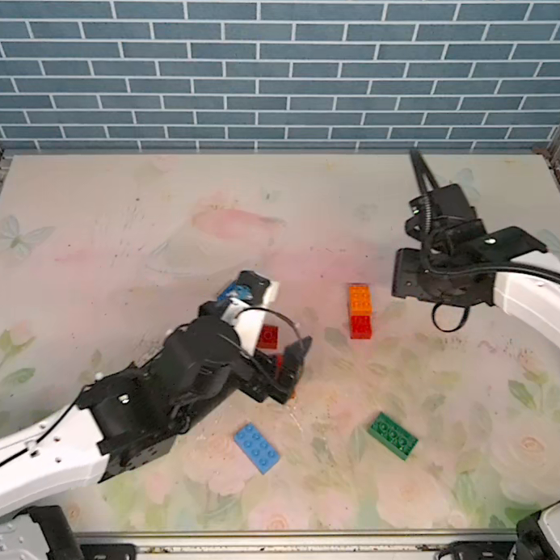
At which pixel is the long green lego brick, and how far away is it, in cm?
(402, 443), 85.1 cm
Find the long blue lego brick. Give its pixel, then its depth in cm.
(249, 438), 85.3 cm
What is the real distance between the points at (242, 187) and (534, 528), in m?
0.738
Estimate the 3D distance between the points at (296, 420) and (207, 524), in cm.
18.7
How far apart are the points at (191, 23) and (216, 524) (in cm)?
78.5
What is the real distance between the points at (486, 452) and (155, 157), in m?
0.804
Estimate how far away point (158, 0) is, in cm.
100.2
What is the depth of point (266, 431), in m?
0.874
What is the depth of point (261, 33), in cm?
104.6
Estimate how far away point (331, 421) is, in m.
0.884
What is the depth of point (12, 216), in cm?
113.1
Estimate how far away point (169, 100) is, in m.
1.171
